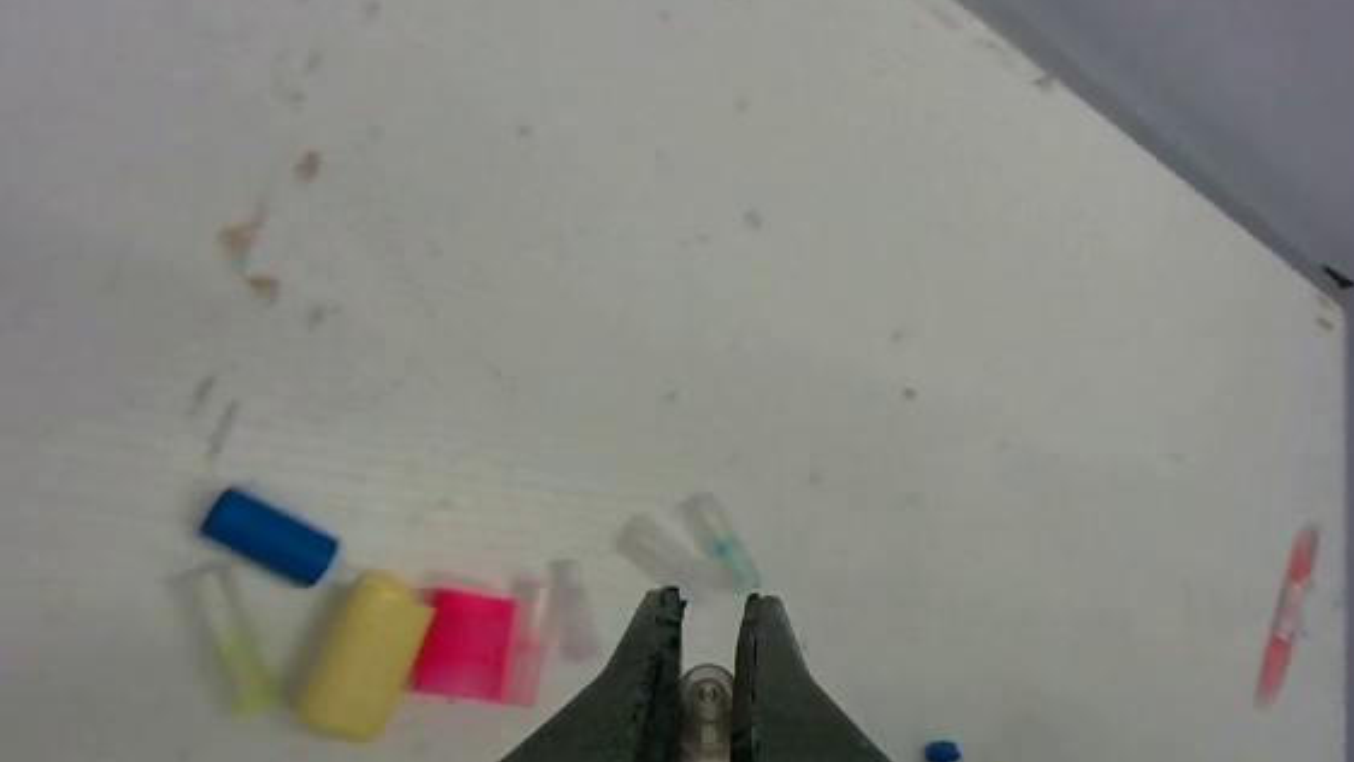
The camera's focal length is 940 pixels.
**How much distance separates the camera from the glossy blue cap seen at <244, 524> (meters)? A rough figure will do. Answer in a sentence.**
Measured from the camera, the glossy blue cap seen at <244, 524> is 0.24 m away.

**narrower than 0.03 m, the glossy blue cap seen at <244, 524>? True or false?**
true

